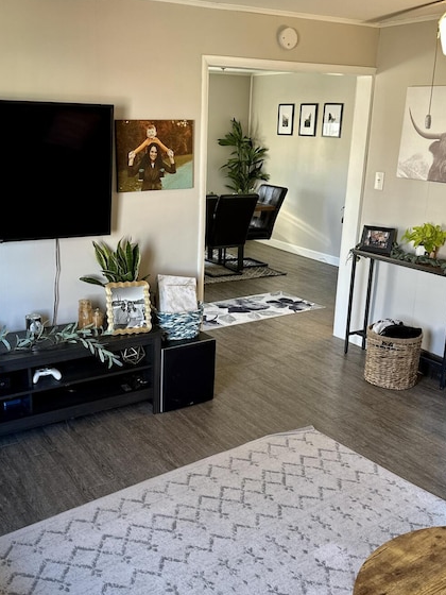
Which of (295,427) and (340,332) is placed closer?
(295,427)

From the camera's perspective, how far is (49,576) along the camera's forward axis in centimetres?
239

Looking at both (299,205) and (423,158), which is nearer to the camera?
(423,158)

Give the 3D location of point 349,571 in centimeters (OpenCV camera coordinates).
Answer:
(51, 110, 249)

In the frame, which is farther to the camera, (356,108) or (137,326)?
(356,108)

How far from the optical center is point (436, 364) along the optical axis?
4516 mm

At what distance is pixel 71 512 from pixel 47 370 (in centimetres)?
94

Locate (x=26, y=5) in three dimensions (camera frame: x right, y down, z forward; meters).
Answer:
(-1.05, -1.56, 3.25)

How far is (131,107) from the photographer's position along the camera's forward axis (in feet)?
12.2

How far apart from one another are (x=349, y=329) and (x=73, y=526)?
3055 mm

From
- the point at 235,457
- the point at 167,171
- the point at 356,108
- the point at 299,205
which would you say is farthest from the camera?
the point at 299,205

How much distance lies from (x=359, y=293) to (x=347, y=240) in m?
0.45

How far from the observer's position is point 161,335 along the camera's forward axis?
3733mm

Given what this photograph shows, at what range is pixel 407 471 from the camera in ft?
10.8

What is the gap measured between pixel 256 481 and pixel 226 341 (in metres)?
2.07

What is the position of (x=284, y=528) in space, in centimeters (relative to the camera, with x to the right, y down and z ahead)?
(27, 103, 274)

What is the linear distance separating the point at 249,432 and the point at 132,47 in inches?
93.8

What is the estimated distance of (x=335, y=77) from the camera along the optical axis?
24.4ft

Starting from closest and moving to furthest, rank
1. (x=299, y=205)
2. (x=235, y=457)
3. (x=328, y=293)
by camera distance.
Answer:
(x=235, y=457), (x=328, y=293), (x=299, y=205)

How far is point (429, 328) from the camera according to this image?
4595 millimetres

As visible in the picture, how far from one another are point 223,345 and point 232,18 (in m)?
2.42

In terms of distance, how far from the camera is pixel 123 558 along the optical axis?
250 centimetres

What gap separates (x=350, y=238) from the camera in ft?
16.6
